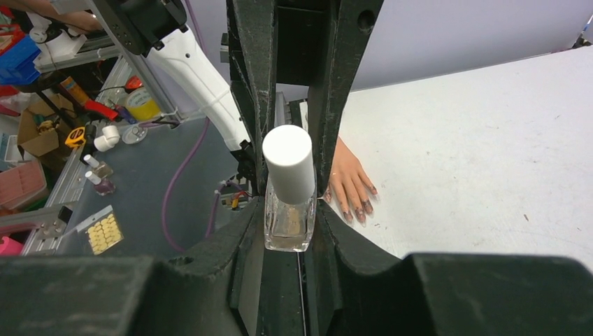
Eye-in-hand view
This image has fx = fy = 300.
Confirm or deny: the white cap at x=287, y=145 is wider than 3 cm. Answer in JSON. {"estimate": false}
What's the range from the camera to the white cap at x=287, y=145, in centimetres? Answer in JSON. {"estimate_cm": 9.3}
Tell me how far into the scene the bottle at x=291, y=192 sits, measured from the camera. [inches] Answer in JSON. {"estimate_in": 4.1}
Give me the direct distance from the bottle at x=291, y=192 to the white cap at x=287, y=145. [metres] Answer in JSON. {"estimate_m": 0.020}
